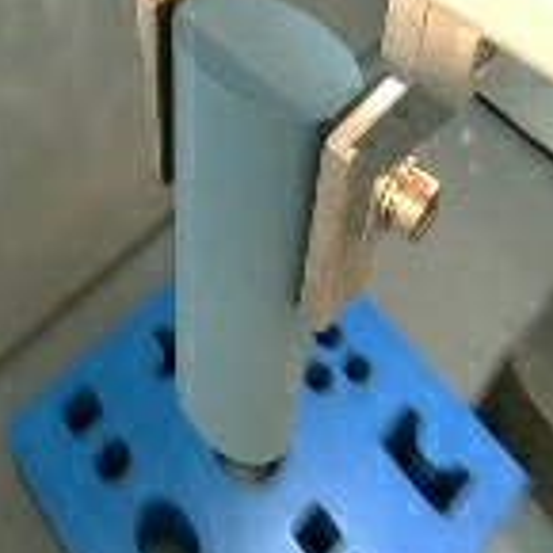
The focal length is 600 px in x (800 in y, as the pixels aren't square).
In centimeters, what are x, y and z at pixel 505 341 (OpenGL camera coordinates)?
(17.8, -3.9, -48.5)

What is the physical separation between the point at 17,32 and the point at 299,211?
351 mm

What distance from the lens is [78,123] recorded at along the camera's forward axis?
17.60 inches

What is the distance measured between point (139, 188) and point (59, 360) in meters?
0.126

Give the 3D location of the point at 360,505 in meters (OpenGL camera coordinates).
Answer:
(0.050, -0.102, -0.355)

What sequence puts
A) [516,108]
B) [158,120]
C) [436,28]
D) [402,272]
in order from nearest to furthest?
[436,28] < [158,120] < [402,272] < [516,108]

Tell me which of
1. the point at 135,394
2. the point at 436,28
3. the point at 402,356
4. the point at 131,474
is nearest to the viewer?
the point at 436,28

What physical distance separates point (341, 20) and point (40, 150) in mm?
333

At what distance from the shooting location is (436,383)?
40.0 centimetres

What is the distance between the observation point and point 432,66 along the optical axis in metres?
0.116

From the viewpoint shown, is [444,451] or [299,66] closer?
[299,66]

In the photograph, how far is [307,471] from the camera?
1.184 feet

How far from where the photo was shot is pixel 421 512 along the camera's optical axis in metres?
0.358

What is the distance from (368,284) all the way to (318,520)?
179 mm

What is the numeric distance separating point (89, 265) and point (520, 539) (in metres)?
0.347

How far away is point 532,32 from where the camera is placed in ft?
0.240

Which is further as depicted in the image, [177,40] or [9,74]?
[9,74]

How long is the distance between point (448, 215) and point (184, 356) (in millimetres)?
409

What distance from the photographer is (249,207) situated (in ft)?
0.444

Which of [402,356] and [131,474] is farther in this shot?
[402,356]

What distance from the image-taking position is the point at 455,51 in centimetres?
11.1

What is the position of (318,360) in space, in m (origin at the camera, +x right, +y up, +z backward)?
(0.027, -0.042, -0.402)

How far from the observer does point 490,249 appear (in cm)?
52.8
